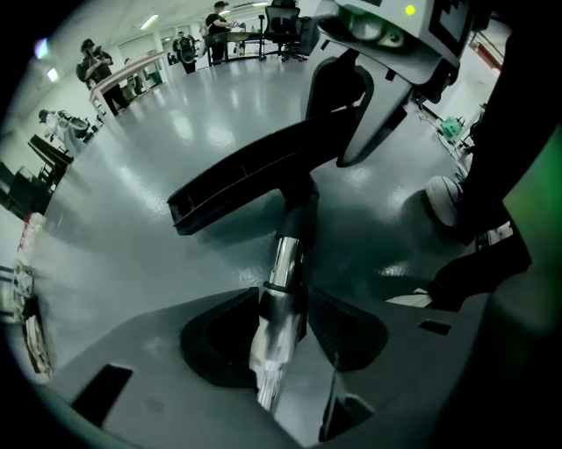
Q: Is the point at x=229, y=259 more than 21 centimetres from where the picture was taken?
[A] No [B] Yes
A: [A] No
Q: Based on this photo, what's the distance between the point at x=354, y=187 and the point at x=202, y=119?
[A] 36.0 centimetres [B] 66.0 centimetres
A: [A] 36.0 centimetres
Q: Looking at this photo, would you say the point at x=202, y=119 is nearer to the camera than the point at x=354, y=187?
[A] Yes [B] No
A: [B] No
